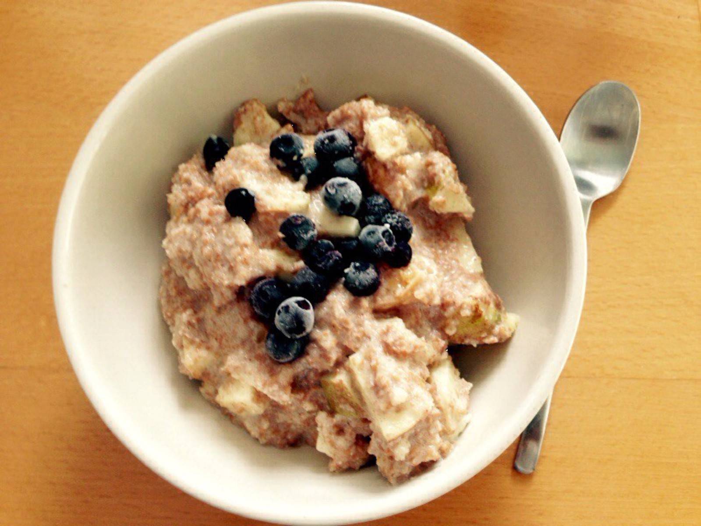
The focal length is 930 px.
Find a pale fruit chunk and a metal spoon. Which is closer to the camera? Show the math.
Pale fruit chunk: pixel (399, 396), depth: about 28.4 cm
Metal spoon: pixel (595, 178), depth: about 36.0 cm
Compare the depths: 28.4 < 36.0
Closer to the camera: pale fruit chunk
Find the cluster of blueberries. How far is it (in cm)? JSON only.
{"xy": [317, 250], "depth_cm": 29.6}
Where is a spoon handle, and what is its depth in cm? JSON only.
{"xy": [541, 416], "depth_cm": 33.8}
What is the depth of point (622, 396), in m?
0.35
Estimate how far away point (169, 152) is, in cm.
32.5
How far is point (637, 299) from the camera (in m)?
0.36
